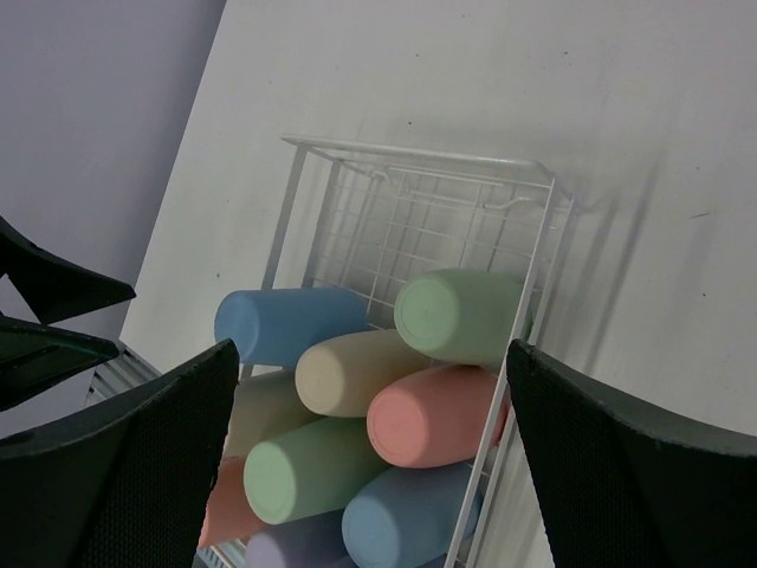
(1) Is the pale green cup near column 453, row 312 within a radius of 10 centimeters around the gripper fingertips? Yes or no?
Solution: no
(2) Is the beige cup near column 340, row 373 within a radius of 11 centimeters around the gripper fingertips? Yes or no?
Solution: no
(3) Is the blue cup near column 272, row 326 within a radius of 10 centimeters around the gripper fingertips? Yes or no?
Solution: no
